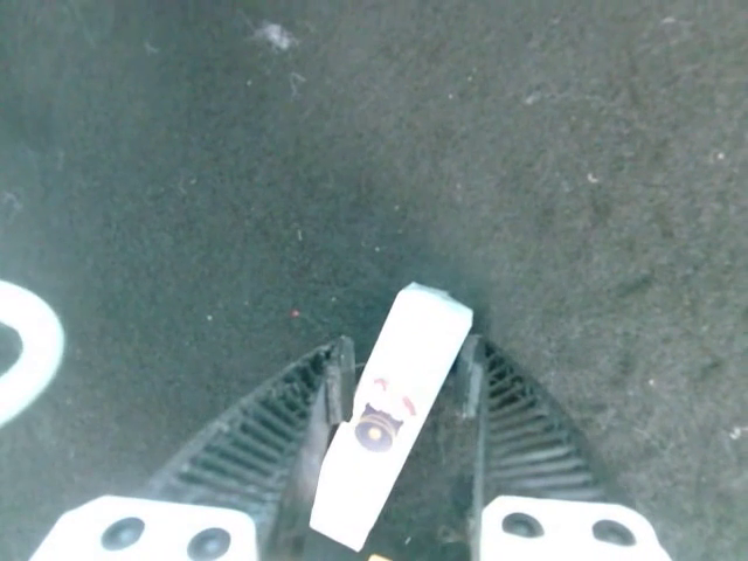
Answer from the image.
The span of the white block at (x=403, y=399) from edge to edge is 1.7 cm.
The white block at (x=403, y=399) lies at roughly 12.3 cm from the camera.
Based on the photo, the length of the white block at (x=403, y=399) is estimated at 6.9 cm.
